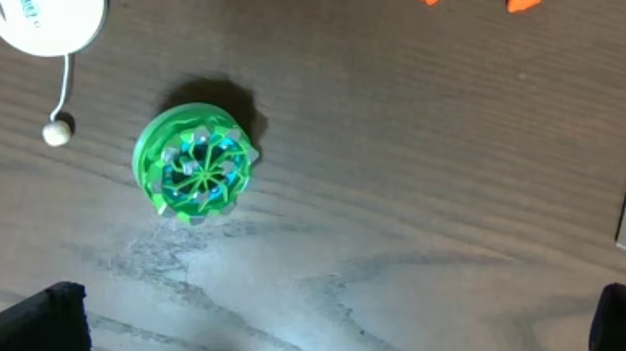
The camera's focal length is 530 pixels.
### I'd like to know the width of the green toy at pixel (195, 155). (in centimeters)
4.8

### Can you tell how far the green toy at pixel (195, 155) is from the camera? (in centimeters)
22.9

